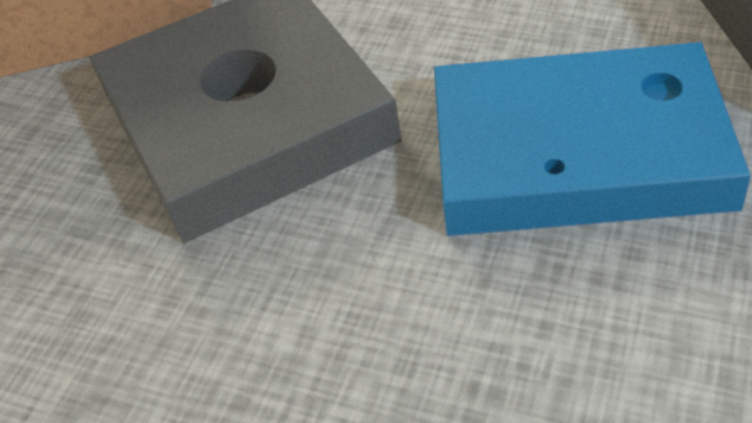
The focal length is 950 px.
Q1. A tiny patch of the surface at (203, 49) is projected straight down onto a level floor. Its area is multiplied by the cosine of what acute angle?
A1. ~0°.

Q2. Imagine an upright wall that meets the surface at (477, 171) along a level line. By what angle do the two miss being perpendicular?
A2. ~0°.

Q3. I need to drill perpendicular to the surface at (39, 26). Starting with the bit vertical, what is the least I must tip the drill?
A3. ~90°.

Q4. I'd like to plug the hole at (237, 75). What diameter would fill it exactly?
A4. ~22mm.

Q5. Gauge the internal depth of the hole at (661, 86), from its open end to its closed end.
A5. ~4mm.

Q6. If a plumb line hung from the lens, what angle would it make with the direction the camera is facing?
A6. ~41°.

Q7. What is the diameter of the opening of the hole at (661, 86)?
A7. ~11mm.

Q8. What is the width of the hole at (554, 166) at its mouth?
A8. ~5mm.

